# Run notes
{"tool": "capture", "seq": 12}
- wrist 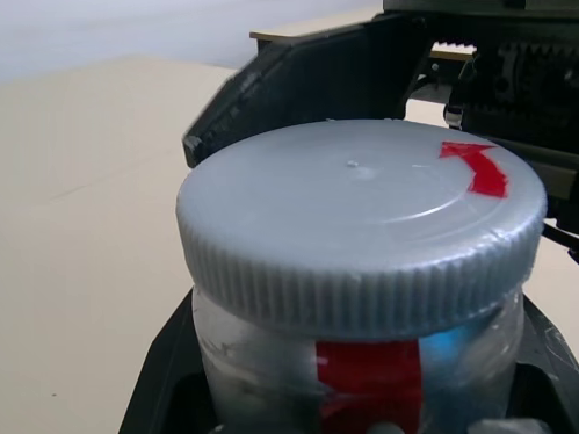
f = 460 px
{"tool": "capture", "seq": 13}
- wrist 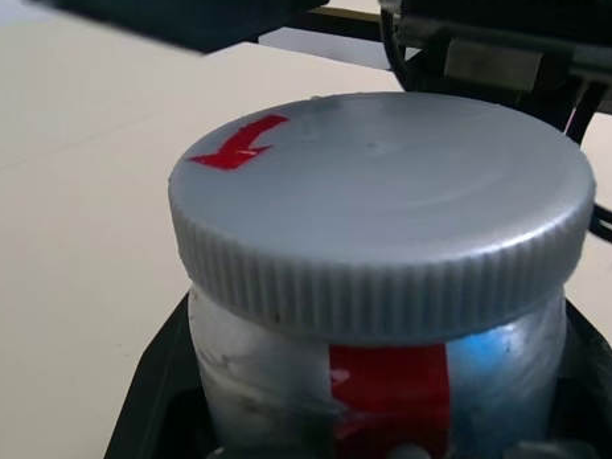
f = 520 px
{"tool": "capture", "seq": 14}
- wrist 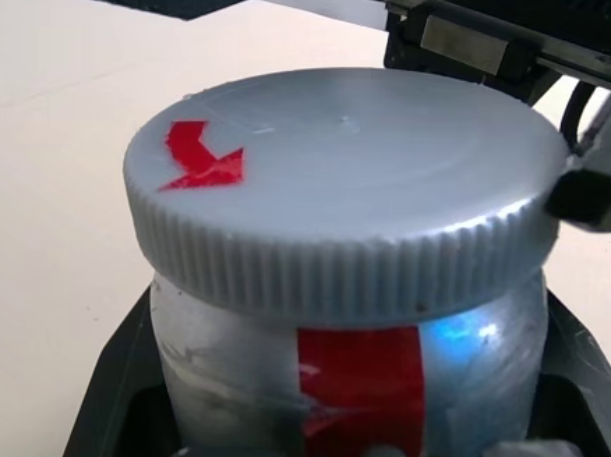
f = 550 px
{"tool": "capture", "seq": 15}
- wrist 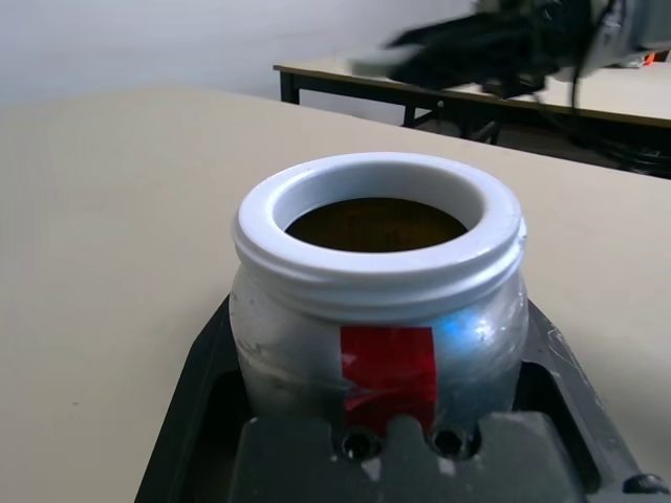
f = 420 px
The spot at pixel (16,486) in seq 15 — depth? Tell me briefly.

19.0cm.

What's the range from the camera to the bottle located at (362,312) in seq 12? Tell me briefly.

About 5.9cm from the camera.

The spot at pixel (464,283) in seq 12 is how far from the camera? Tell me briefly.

Roughly 5.9cm from the viewpoint.

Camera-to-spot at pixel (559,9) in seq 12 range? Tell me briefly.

That's 10.9cm.

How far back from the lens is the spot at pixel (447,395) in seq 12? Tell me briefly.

It's 6.8cm away.

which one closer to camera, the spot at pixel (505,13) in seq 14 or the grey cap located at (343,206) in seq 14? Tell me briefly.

The grey cap located at (343,206) in seq 14 is nearer.

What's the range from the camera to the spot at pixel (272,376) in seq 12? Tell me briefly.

It's about 6.9cm away.

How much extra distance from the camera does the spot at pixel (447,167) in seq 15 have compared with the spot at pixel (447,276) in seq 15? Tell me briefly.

The spot at pixel (447,167) in seq 15 is farther by 2.7cm.

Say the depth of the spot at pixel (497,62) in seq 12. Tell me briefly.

Approximately 12.6cm.

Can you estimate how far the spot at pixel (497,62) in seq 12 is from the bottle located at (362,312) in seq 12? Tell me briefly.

Looks like 9.9cm.

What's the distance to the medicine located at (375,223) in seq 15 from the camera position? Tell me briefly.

About 10.2cm.

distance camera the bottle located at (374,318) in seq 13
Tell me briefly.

Maybe 6.3cm.

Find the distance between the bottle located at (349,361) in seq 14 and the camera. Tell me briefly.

6.6cm, roughly.

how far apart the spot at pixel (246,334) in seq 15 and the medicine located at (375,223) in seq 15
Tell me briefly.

Looks like 4.3cm.

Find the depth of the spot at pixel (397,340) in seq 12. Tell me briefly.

I'd say 6.2cm.

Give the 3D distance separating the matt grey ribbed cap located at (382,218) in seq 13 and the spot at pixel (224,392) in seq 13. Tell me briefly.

3.6cm or so.

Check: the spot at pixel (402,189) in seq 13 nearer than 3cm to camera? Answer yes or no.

no

